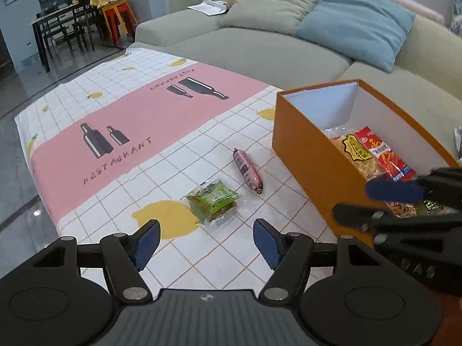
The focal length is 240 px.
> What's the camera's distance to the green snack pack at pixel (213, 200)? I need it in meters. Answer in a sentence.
The green snack pack at pixel (213, 200) is at a depth of 0.327 meters.
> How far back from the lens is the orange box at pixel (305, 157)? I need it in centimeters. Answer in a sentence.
The orange box at pixel (305, 157) has a depth from the camera of 33.0 centimeters.
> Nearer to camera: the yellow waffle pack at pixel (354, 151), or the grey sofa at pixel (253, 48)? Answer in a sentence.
Of the yellow waffle pack at pixel (354, 151) and the grey sofa at pixel (253, 48), nearest the camera position is the yellow waffle pack.
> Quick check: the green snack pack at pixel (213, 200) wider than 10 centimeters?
No.
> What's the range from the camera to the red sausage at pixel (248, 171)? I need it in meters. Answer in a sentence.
The distance between the lens and the red sausage at pixel (248, 171) is 0.372 meters.
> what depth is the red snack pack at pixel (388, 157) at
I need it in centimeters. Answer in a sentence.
From the viewpoint of this photo, the red snack pack at pixel (388, 157) is 33.3 centimeters away.
